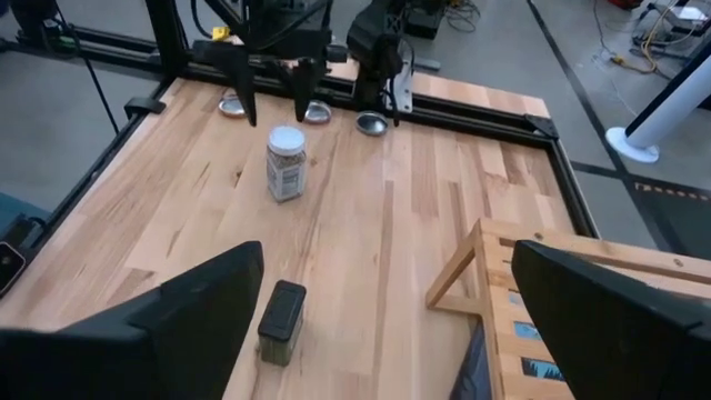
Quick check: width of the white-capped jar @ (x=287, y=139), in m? Approx. 0.049 m.
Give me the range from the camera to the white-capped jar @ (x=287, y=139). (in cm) Approx. 45.5 cm.
